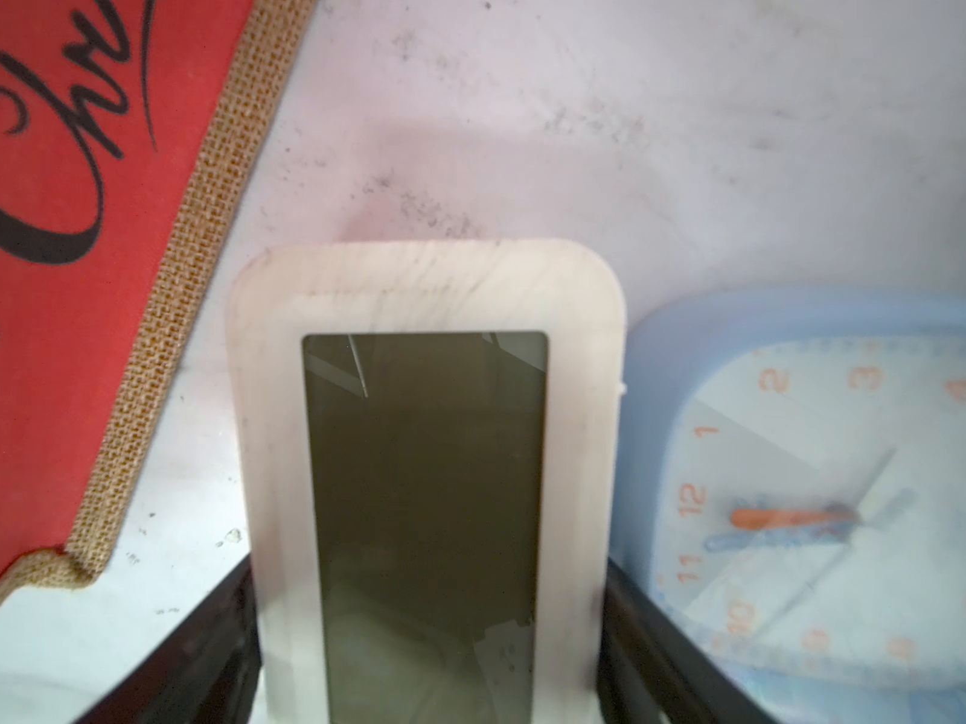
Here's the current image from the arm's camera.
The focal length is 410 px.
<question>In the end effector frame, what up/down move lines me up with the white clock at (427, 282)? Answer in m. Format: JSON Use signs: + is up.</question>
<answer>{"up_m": 0.067}</answer>
